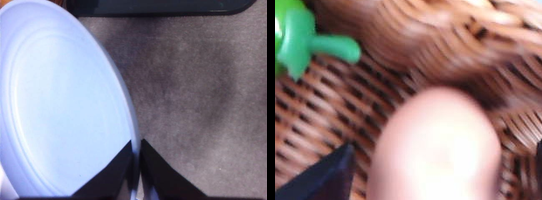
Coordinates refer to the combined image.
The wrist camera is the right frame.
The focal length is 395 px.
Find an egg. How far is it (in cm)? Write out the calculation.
Pixel: (434, 177)
Endpoints: (368, 177), (497, 177)
Size in the image = 497 - 368 = 129 px
Actual size: about 4.1 cm
Distance = focal length * actual size / size in the image = 395 * 4.1 / 129 = 12.6 cm
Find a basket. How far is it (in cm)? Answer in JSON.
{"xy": [423, 5], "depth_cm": 11.1}
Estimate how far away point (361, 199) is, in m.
0.16
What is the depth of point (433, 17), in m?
0.11
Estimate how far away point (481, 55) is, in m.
0.12
